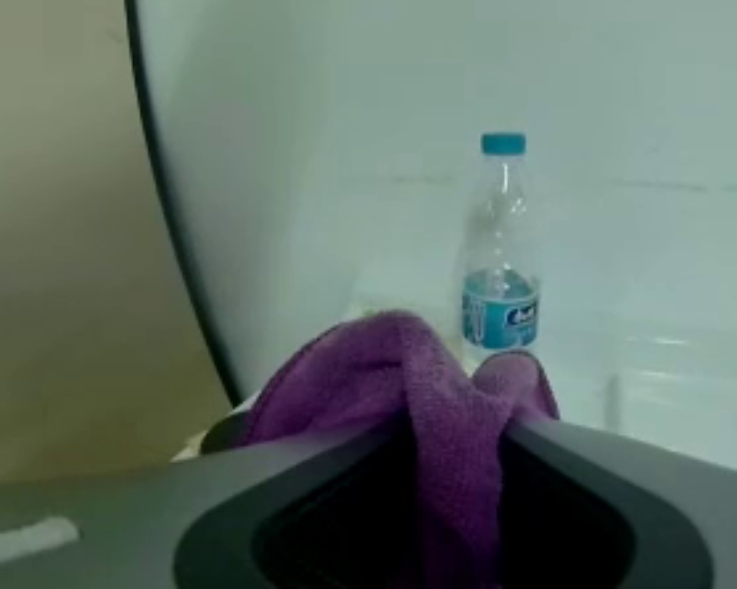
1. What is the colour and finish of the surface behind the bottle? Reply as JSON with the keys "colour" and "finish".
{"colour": "white", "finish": "smooth"}
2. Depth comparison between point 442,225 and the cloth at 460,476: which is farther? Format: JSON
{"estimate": "point 442,225"}
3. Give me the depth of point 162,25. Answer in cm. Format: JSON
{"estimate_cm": 48.6}
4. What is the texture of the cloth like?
Soft and fuzzy, like a towel
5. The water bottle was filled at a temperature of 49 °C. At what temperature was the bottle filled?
49 °C
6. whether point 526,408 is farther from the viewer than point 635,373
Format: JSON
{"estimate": false}
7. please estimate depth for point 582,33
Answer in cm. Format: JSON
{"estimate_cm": 24.1}
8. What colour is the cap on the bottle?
Blue-green
